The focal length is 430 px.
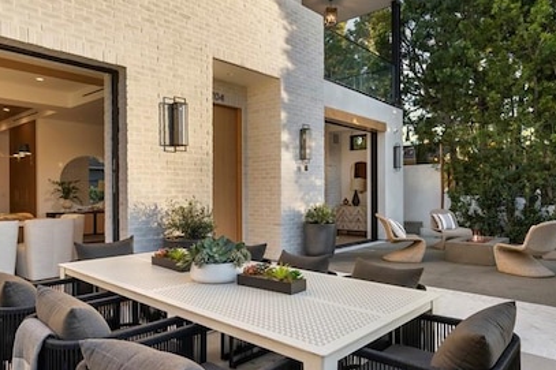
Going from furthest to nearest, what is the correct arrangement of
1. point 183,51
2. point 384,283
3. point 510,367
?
1. point 183,51
2. point 384,283
3. point 510,367

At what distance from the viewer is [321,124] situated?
8.39 m

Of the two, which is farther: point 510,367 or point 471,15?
point 471,15

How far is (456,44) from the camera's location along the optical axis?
10536 mm

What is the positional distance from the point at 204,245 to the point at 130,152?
3.08 meters

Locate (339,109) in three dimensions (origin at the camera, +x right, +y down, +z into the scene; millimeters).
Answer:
(1348, -1613, 9222)

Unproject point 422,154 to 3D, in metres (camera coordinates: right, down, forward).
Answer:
(4.22, -0.86, 12.17)

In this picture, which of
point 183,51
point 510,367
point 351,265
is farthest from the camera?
point 351,265

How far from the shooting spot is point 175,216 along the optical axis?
5.84 meters

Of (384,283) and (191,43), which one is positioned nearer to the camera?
(384,283)

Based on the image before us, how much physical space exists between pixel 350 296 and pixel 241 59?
207 inches

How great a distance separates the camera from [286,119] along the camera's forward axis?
25.0 ft

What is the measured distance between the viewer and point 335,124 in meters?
11.3

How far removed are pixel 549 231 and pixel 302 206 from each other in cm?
400

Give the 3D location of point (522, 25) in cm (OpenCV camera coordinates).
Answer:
(548, -357, 937)

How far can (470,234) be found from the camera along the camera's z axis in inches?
326

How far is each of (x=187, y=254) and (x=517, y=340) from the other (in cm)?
216

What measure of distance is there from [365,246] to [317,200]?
2.43 metres

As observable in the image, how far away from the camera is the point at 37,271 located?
5.87 metres

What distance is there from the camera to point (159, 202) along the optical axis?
18.9ft

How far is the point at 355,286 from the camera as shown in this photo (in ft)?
8.61

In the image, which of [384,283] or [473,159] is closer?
[384,283]

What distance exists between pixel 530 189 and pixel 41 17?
9439 millimetres
